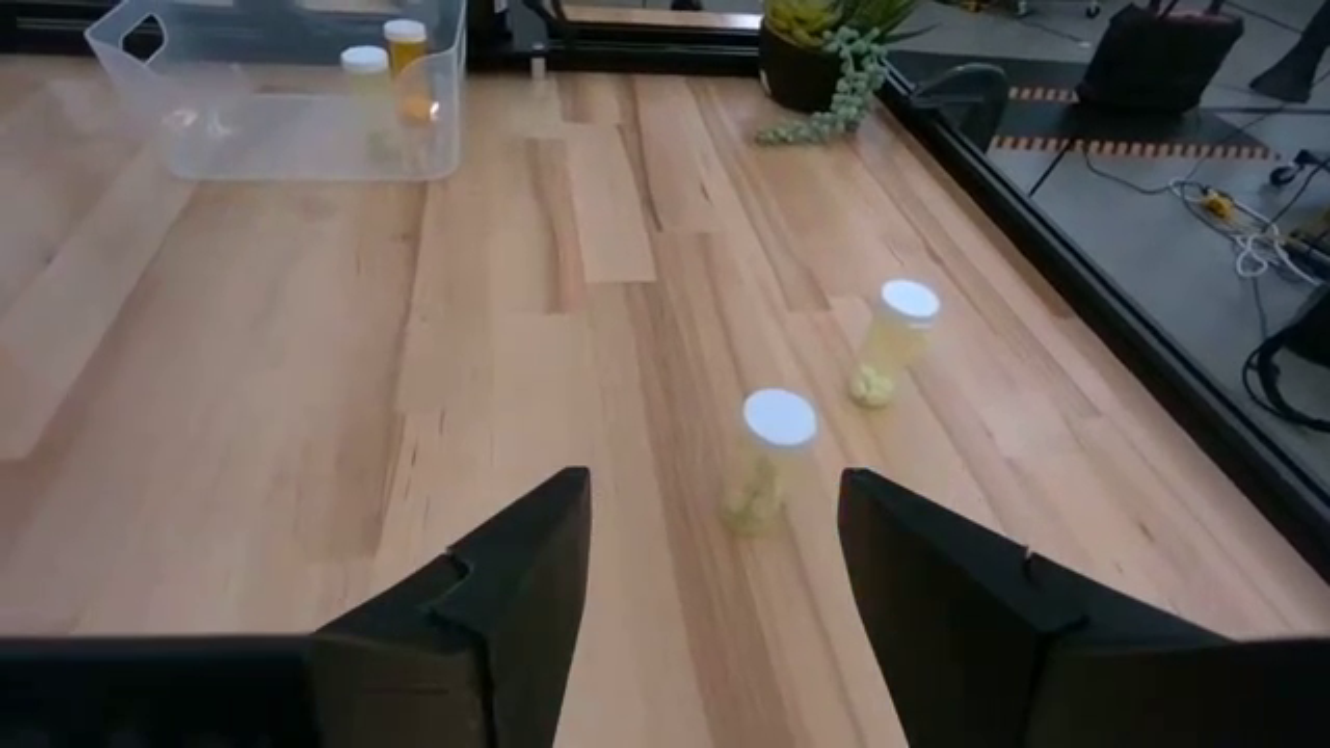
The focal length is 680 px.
I'm curious how wide the bottle at column 907, row 308 is. -> 2.5 centimetres
How far into the scene is the white cap at column 778, row 412, counting from the camera? -> 24.0 centimetres
Can you estimate how wide the white cap at column 778, row 412 actually is? -> 2.5 centimetres
If I'm looking through this camera, how far away is the bottle at column 907, row 308? -> 29.2 centimetres
